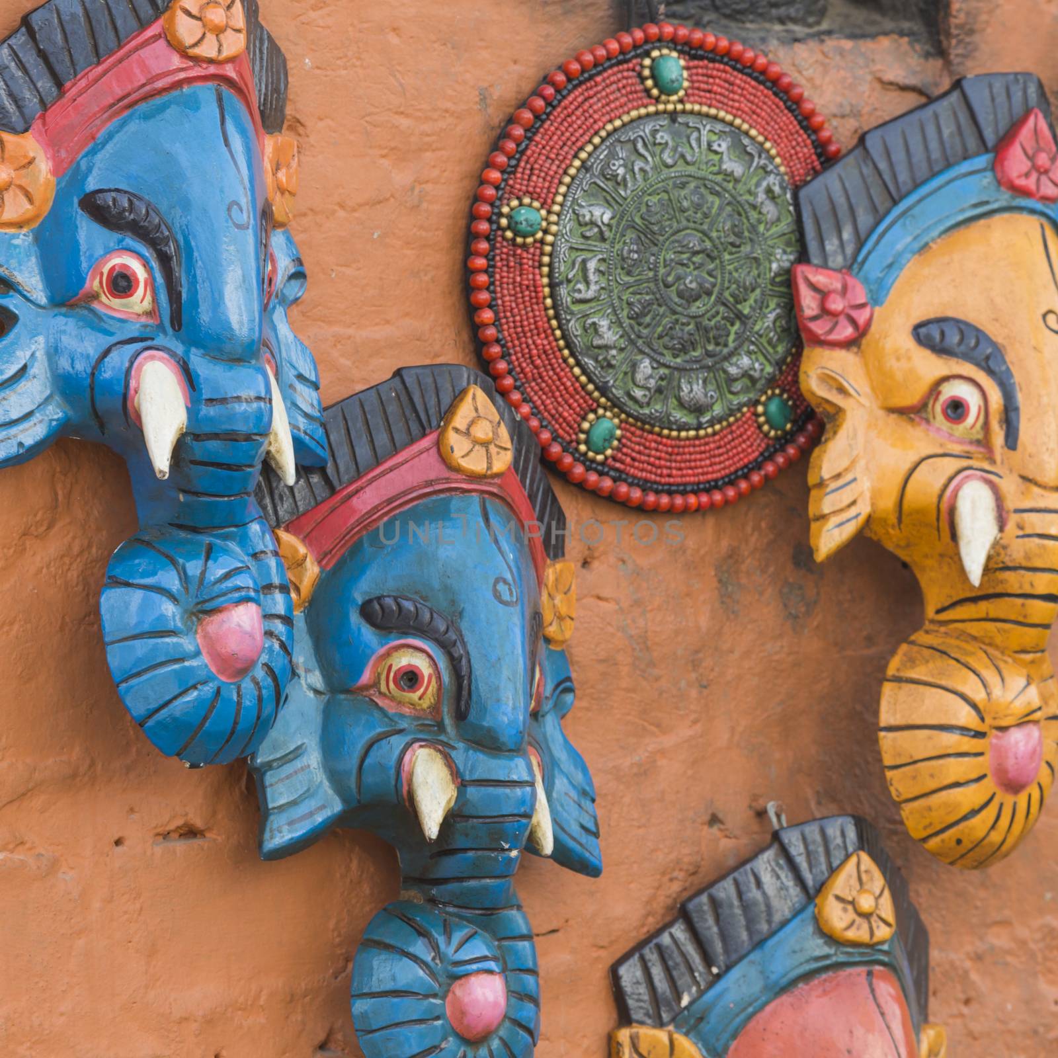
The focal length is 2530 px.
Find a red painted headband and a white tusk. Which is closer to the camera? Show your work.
Red painted headband: at (400, 495), depth ≈ 104.5 cm
White tusk: at (160, 414), depth ≈ 94.5 cm
Depths: 94.5 < 104.5
Closer: white tusk
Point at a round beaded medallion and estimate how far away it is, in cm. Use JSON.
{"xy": [650, 268], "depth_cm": 116.2}
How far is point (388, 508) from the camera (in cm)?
104.4
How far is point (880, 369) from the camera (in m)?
1.18
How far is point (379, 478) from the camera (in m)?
1.05
